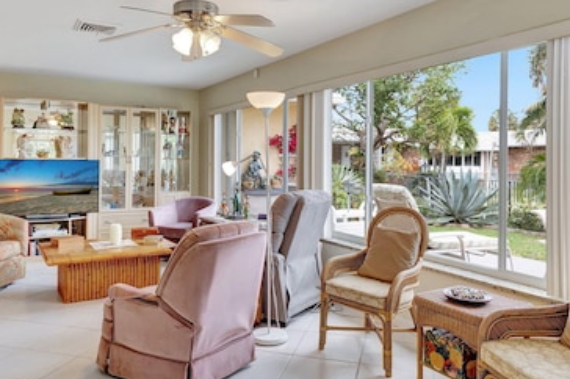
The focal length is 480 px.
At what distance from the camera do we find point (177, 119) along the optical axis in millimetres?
7616

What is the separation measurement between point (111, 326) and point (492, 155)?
9.11 ft

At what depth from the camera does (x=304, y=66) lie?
502cm

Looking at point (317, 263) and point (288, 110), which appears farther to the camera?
point (288, 110)

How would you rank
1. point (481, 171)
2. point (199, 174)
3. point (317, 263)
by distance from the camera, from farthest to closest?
point (199, 174), point (317, 263), point (481, 171)

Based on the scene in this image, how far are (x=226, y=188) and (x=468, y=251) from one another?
4430mm

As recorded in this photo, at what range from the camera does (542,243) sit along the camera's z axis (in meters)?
3.10

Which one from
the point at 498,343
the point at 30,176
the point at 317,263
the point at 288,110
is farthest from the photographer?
the point at 30,176

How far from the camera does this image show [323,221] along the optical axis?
14.1 ft

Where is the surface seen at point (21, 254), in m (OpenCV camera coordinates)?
(-2.76, 0.67, 5.05)

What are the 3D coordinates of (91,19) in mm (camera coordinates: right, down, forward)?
(-1606, -1412, 3834)

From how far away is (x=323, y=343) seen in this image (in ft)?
11.5

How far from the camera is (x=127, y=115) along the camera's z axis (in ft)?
23.4

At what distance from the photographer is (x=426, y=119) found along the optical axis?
396 centimetres

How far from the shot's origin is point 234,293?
289 centimetres

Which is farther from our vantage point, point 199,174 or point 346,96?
point 199,174

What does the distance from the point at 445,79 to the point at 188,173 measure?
16.4 ft

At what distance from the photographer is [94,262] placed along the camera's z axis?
4514 millimetres

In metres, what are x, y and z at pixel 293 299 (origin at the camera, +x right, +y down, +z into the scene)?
(0.07, 0.89, 4.05)

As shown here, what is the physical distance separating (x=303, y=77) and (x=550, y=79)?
2679 mm

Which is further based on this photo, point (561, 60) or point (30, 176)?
point (30, 176)

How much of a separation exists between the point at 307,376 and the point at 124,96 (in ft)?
18.3

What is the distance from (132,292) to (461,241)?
7.78 feet
